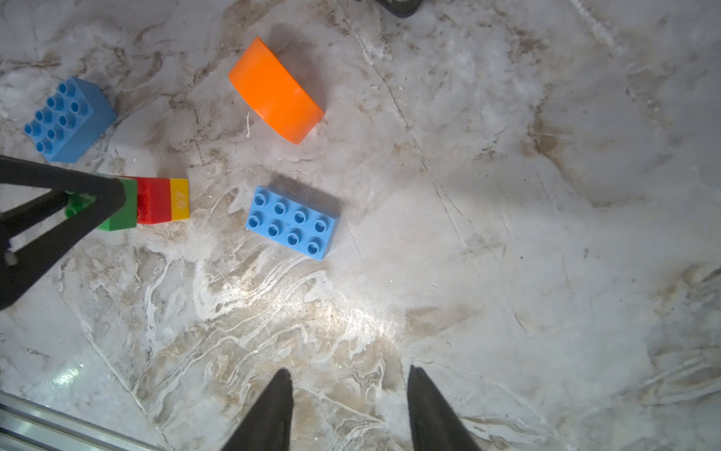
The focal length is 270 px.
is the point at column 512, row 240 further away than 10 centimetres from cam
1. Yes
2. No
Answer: 1
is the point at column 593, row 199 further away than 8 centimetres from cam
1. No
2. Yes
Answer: 2
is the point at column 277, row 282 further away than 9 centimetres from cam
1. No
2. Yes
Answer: 2
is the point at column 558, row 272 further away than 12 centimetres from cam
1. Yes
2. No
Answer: 1
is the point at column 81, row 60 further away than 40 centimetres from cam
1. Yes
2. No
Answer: 2
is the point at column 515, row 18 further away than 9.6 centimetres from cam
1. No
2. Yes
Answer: 2
